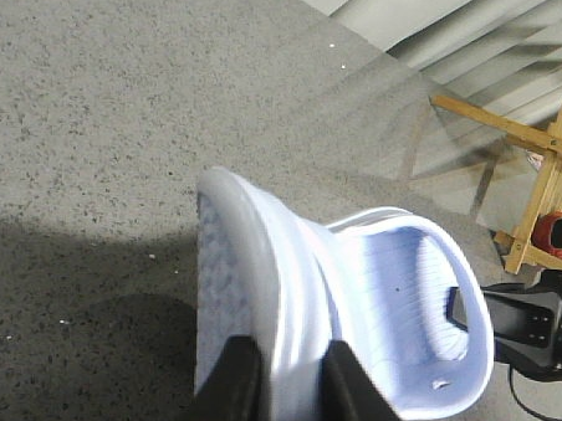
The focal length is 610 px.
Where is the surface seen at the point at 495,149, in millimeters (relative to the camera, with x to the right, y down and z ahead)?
(426, -121, 1217)

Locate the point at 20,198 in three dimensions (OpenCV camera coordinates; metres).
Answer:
(-0.115, -0.005, 0.273)

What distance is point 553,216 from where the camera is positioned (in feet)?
3.07

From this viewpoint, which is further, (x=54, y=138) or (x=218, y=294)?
(x=54, y=138)

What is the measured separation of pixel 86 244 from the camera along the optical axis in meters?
0.29

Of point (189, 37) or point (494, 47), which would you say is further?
point (494, 47)

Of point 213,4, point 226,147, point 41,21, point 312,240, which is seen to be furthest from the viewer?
point 213,4

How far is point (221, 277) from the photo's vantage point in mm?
125

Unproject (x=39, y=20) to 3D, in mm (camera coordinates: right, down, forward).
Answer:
(-127, -100, 326)

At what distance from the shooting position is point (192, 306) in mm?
333

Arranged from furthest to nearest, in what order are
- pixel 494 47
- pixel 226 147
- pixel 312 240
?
pixel 494 47 → pixel 226 147 → pixel 312 240

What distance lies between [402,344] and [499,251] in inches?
27.14

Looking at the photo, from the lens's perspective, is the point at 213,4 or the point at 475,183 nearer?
the point at 213,4

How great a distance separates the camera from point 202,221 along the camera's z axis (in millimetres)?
145

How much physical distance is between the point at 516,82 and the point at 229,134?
0.97 meters

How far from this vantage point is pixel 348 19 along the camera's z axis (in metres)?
0.74

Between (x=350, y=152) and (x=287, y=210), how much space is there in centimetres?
48.8

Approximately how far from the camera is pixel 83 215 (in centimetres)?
29.8

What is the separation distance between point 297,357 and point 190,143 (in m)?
0.30

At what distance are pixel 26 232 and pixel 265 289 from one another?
0.20 metres

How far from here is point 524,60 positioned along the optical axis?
1.15m

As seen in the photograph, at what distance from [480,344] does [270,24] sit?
15.38 inches

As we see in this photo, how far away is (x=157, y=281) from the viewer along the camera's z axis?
0.32 meters
